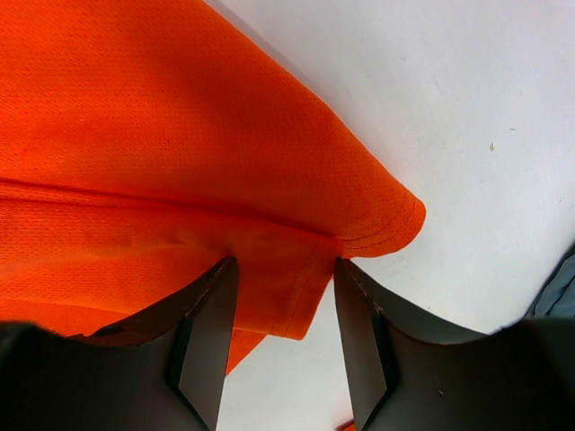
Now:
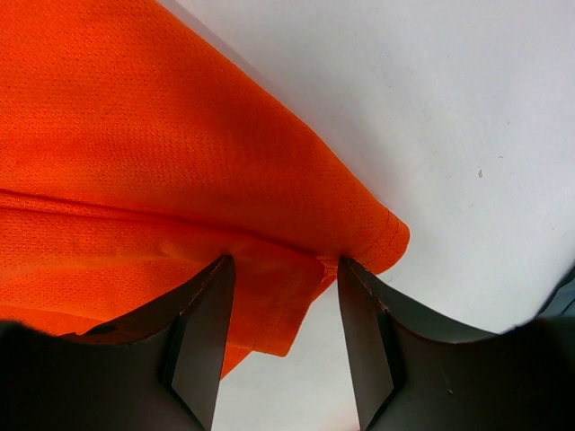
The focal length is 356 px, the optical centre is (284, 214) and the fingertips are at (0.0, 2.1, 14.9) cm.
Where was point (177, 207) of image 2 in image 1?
[191, 192]
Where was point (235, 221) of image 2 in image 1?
[253, 202]
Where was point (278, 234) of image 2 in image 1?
[296, 215]
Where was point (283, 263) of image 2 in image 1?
[299, 246]
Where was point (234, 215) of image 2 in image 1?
[251, 197]
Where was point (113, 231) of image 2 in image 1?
[128, 219]
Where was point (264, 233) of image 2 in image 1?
[282, 214]
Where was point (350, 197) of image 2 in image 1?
[365, 174]
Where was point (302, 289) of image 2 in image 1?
[318, 272]
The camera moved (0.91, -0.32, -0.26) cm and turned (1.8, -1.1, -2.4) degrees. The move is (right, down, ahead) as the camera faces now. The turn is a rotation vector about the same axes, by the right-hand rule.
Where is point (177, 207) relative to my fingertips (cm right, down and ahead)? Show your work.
Match in image 1: (191, 192)
Lens distortion: small
Without the rotation = (191, 192) rotated by (-1.8, 1.1, 2.4) degrees = (199, 200)
Parallax in x = 199 - 177 = 22 px
Pixels from centre = 199 - 284 = -85 px
Depth = (focal length * move right - pixels from centre * move ahead) / parallax = (356 * 0.91 - (-85) * (-0.26)) / 22 = (323.96 - 22.1) / 22 = 301.86 / 22 = 13.7 cm
Right of the camera = (x - centre x) * depth / focal length = (177 - 284) * 13.7 / 356 = -4.1 cm
Down from the camera = (y - centre y) * depth / focal length = (207 - 214) * 13.7 / 356 = -0.3 cm
Offset = (right, down, depth) - fingertips = (-4.1, -0.3, 13.7) - (0.0, 2.1, 14.9) = (-4.1, -2.4, -1.2) cm
Between the fingers? no
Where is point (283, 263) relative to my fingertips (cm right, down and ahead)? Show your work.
Match in image 1: (299, 246)
Lens distortion: small
Without the rotation = (299, 246) rotated by (-1.8, 1.1, 2.4) degrees = (304, 258)
Parallax in x = 304 - 283 = 21 px
Pixels from centre = 304 - 284 = 20 px
Depth = (focal length * move right - pixels from centre * move ahead) / parallax = (356 * 0.91 - 20 * (-0.26)) / 21 = (323.96 - (-5.2)) / 21 = 329.16 / 21 = 15.7 cm
Right of the camera = (x - centre x) * depth / focal length = (283 - 284) * 15.7 / 356 = 0.0 cm
Down from the camera = (y - centre y) * depth / focal length = (263 - 214) * 15.7 / 356 = 2.2 cm
Offset = (right, down, depth) - fingertips = (0.0, 2.2, 15.7) - (0.0, 2.1, 14.9) = (0.0, 0.1, 0.8) cm
Between the fingers? yes
